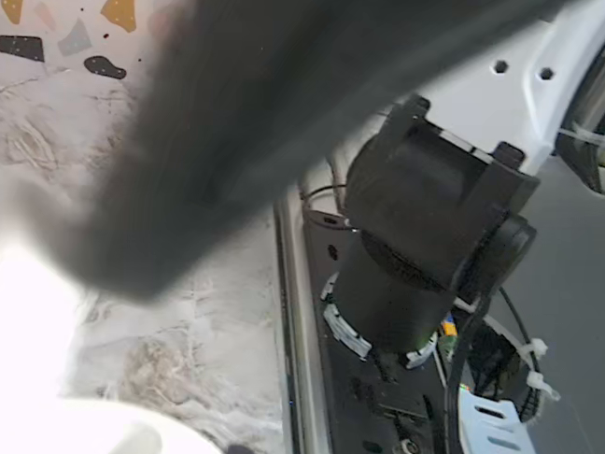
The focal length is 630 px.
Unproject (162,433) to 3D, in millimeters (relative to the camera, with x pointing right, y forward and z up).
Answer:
(-20, 90, -27)

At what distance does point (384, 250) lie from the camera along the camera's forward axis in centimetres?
41.2

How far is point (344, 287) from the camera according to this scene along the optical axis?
43.8 cm

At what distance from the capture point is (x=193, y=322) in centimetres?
41.5

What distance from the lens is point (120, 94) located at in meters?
0.58

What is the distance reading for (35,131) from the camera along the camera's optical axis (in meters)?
0.50

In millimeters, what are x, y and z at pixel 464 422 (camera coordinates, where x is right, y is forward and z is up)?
(84, 438, -103)

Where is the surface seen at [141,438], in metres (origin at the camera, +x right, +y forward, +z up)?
(-0.022, 0.086, -0.027)

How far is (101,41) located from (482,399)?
46.9 centimetres

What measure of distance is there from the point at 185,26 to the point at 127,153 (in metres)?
0.01

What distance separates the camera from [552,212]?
0.66 metres

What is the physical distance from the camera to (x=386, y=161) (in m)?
0.37

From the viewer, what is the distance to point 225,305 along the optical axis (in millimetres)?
437

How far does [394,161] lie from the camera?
36.8cm
